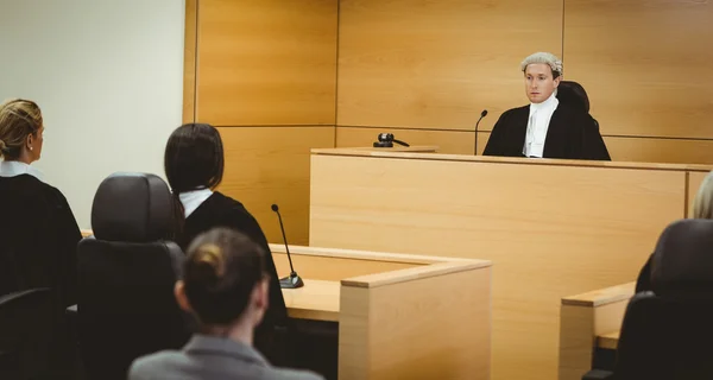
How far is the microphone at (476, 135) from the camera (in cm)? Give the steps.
Opposite edges: (485, 109), (473, 154)
Physical size parallel to the image plane: about 30.4 cm
Apparent size = sqrt((485 - 473)^2 + (154 - 109)^2) = 47 px
Focal length: about 1210 px
Depth = focal length * physical size / apparent size = 1210 * 30.4 / 47 = 782.6 cm
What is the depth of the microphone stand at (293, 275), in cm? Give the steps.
Opposite edges: (271, 205), (298, 288)
Physical size parallel to the image plane: about 31.4 cm
Apparent size = sqrt((298 - 271)^2 + (288 - 205)^2) = 87 px
Depth = focal length * physical size / apparent size = 1210 * 31.4 / 87 = 436.7 cm
